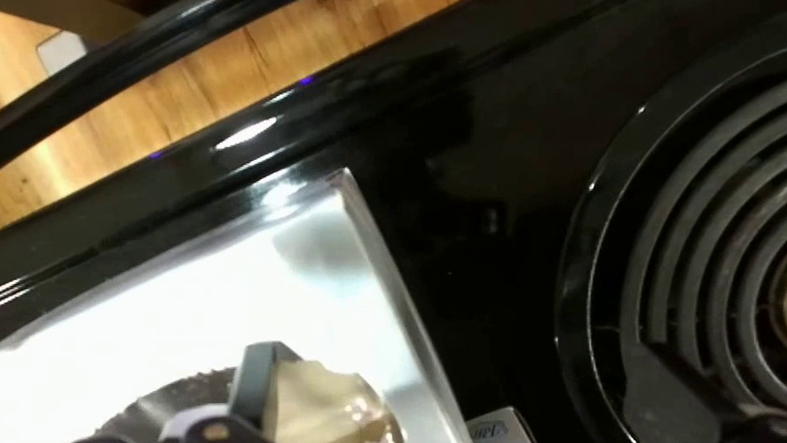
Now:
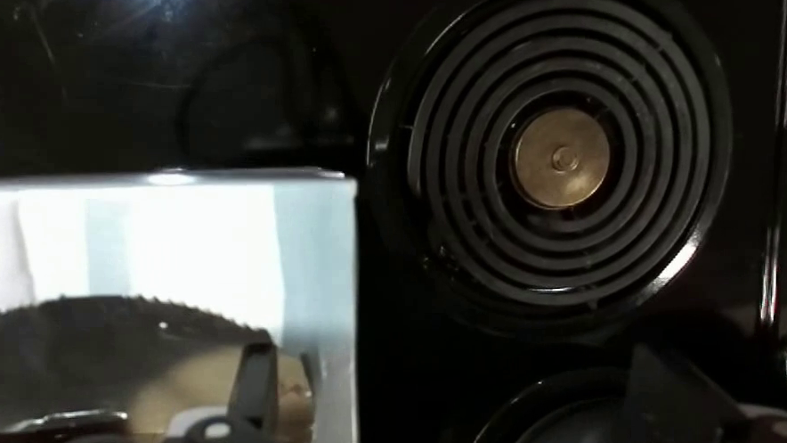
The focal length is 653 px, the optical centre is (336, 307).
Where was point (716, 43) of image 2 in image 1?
out of view
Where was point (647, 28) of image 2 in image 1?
out of view
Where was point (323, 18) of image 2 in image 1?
[452, 232]
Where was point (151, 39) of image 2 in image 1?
hidden
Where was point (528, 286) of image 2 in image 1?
out of view
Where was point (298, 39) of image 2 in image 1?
[427, 269]
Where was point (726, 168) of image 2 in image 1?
out of view
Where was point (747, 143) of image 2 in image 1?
out of view
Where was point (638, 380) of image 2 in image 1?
on the gripper
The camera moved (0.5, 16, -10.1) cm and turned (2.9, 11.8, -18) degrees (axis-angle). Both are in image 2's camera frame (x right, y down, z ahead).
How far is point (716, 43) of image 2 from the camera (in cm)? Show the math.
Match in image 1: out of view, so can't triangulate
Depth: about 40.8 cm
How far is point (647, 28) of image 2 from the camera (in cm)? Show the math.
Match in image 1: out of view, so can't triangulate
Depth: about 39.5 cm
